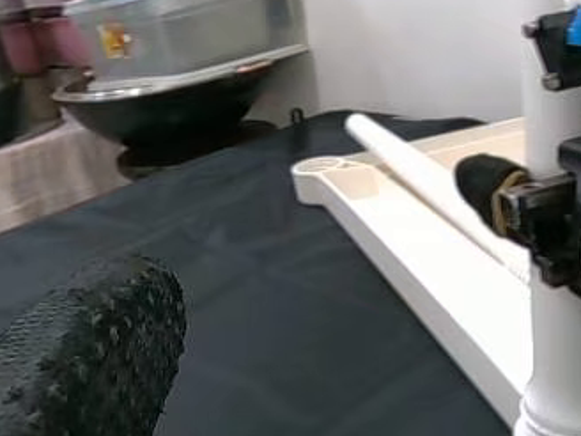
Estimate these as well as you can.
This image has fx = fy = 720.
How far away from the viewer does the loose white rod at 427,176 sit?
about 55.9cm
Estimate depth: the point at 39,4.
about 124.2cm
Compute the depth of the point at 551,435 in camera coordinates.
about 27.3cm
Which one is deeper in the image, the point at 548,316 or the point at 38,344?
the point at 548,316
What's the range from the camera to the point at 126,412?
about 8.2cm
